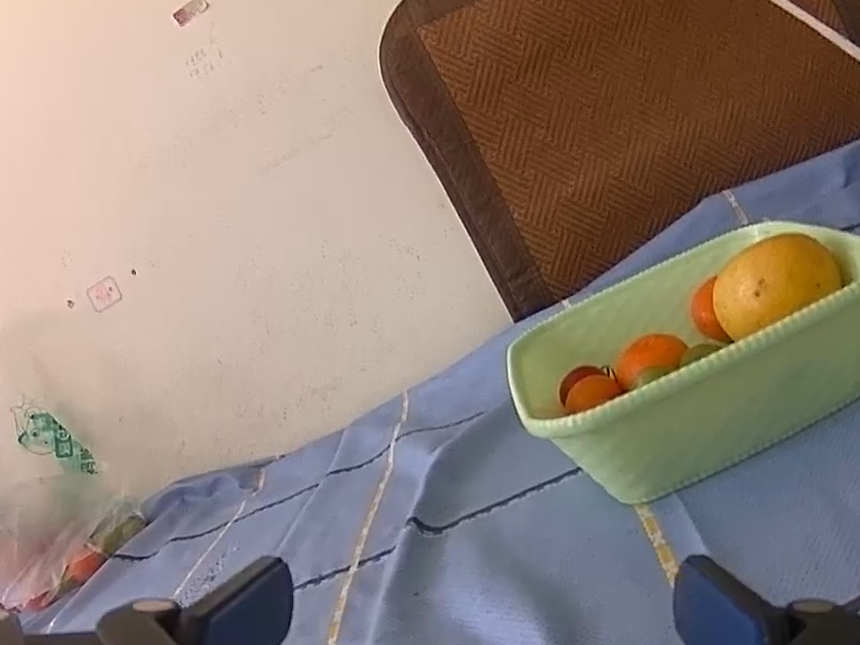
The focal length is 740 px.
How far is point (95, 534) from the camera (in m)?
0.610
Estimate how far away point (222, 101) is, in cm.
55.1
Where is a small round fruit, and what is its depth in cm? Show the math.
Position in the image: (658, 349)
Edge pixels: (614, 373), (681, 341)
Size in pixels = √((681 − 614)² + (373 − 341)²) = 74 px
Physical size ≈ 3.7 cm
Distance from the camera = focal length × physical size ÷ size in pixels = 740 × 3.7 ÷ 74 = 37.0 cm
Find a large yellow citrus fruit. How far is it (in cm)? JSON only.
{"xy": [786, 272], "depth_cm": 30.2}
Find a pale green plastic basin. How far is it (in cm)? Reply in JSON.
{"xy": [753, 394], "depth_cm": 27.2}
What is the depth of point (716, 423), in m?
0.278
